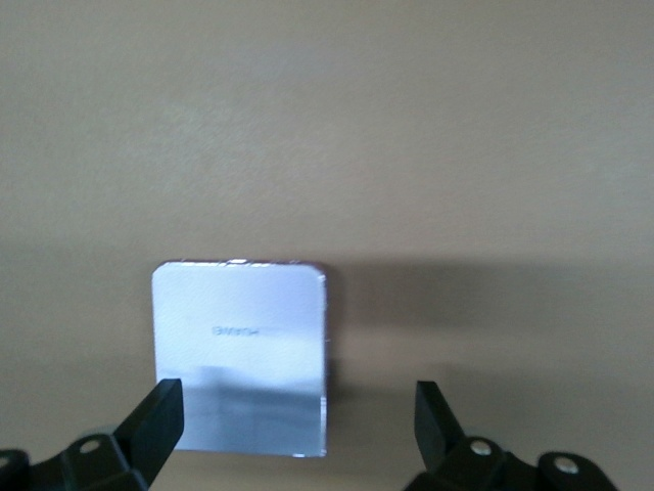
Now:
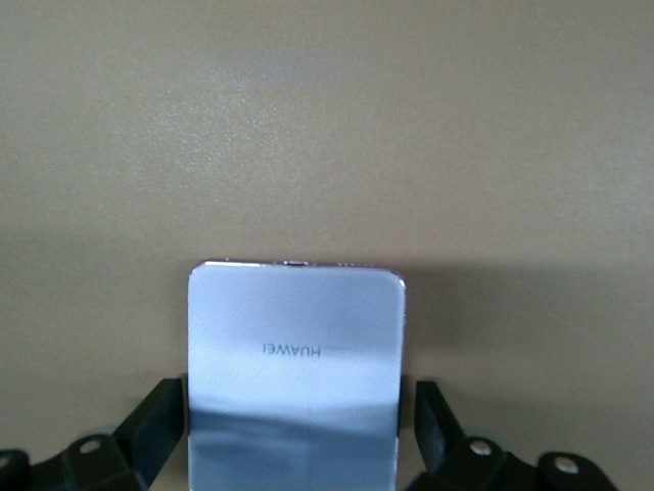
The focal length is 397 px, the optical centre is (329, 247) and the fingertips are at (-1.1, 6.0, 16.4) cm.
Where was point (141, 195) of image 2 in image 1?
[115, 208]
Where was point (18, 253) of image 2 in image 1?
[16, 260]
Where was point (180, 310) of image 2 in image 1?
[150, 302]
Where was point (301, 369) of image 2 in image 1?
[243, 346]
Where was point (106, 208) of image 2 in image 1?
[86, 221]
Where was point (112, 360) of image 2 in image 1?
[97, 345]
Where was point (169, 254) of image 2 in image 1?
[139, 257]
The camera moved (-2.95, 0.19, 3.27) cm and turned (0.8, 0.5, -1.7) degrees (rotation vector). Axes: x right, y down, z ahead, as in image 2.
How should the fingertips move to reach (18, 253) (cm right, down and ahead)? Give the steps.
Same point in image 1: (16, 260)
Lens distortion: small
With the camera's turn undone = (16, 260) rotated by (-0.8, -0.5, 1.7) degrees = (10, 256)
Shift in x = 10 - 18 = -8 px, too small to triangulate
Depth ≈ 15.1 cm
Right of the camera ≈ -12.0 cm
Down from the camera ≈ 0.2 cm
Offset = (right, down, depth) - fingertips = (-12.0, 0.2, 15.1) - (-1.1, 6.0, 16.4) = (-10.9, -5.8, -1.3) cm
If I closed now, would that point be between the fingertips? no
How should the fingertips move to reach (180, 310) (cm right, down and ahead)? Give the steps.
Same point in image 1: (150, 302)
Lens distortion: small
With the camera's turn undone = (150, 302) rotated by (-0.8, -0.5, 1.7) degrees = (144, 302)
Shift in x = 144 - 180 = -36 px
Pixels from centre = 144 - 329 = -185 px
Depth = (focal length * move right - pixels from centre * move ahead) / shift = (397 * (-2.95) - (-185) * 3.27) / (-36) = (-1171.15 - (-604.95)) / (-36) = -566.2 / (-36) = 15.7 cm
Right of the camera = (x - centre x) * depth / focal length = (180 - 329) * 15.7 / 397 = -5.9 cm
Down from the camera = (y - centre y) * depth / focal length = (310 - 247) * 15.7 / 397 = 2.5 cm
Offset = (right, down, depth) - fingertips = (-5.9, 2.5, 15.7) - (-1.1, 6.0, 16.4) = (-4.8, -3.5, -0.7) cm
If I closed now, would that point be between the fingertips? no
